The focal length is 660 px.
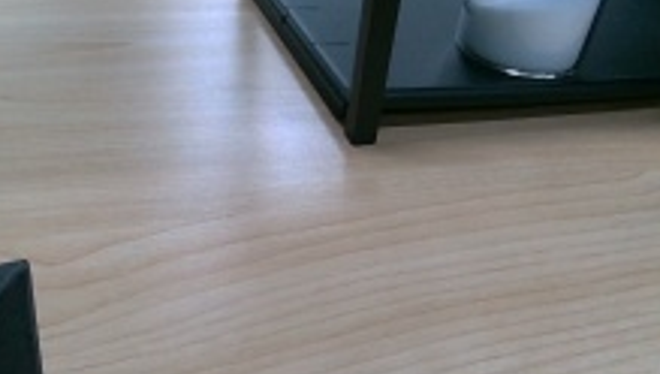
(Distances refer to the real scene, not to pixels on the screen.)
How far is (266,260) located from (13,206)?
0.09m

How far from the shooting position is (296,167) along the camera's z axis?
24.2 cm

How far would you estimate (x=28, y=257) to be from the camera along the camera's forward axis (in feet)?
0.61

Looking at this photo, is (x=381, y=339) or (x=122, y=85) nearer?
(x=381, y=339)

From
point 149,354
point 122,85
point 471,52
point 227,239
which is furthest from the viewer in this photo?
point 471,52

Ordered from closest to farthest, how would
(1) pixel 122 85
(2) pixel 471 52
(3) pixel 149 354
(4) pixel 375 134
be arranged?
(3) pixel 149 354, (4) pixel 375 134, (1) pixel 122 85, (2) pixel 471 52

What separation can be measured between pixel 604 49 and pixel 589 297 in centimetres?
18.0

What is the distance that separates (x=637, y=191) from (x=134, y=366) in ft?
0.64

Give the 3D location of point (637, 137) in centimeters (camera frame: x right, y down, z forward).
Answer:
(13.0, -2.0, 28.8)

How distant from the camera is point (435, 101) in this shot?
0.883ft

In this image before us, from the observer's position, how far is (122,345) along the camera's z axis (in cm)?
16.4

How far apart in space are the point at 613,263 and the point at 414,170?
75 mm

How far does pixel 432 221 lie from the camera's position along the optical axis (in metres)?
0.22

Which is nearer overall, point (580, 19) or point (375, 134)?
point (375, 134)

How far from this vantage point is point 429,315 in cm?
18.6

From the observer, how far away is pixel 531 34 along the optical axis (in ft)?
0.96

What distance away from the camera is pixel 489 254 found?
21.1 centimetres

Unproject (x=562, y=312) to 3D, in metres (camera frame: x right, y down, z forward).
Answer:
(0.067, 0.037, 0.193)

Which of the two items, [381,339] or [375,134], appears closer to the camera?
[381,339]

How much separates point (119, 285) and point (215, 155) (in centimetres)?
7.5

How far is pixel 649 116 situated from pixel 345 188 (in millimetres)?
160

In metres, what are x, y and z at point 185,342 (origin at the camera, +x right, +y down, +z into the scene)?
(-0.038, 0.041, 0.167)

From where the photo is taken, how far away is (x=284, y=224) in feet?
0.70
